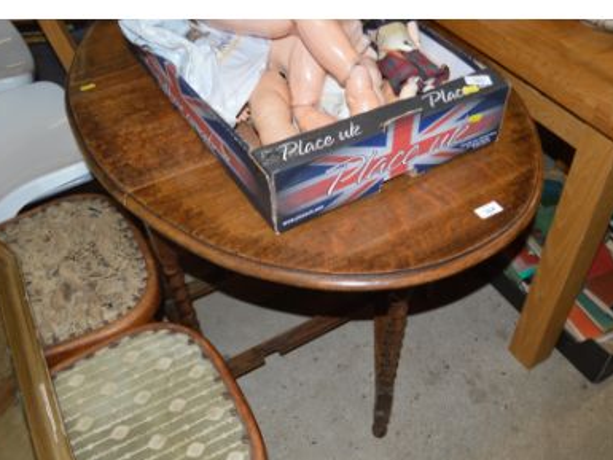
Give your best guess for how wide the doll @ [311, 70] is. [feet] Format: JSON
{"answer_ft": 0.6}

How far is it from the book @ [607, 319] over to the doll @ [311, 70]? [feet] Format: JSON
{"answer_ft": 2.8}

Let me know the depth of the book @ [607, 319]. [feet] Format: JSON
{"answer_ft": 5.7}

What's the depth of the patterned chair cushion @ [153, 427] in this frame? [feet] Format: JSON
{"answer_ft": 4.1}

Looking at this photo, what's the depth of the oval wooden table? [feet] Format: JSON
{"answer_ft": 3.8}

